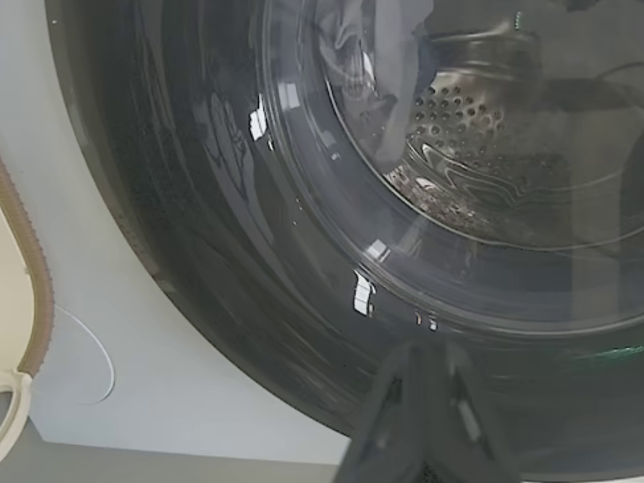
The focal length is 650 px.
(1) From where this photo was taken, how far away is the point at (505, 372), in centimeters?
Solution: about 36.5 centimeters
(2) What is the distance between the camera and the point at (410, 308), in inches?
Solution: about 14.9 inches
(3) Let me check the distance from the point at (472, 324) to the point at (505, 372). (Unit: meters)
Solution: about 0.033 meters
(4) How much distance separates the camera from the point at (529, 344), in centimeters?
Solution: about 36.0 centimeters
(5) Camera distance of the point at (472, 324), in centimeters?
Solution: about 37.4 centimeters
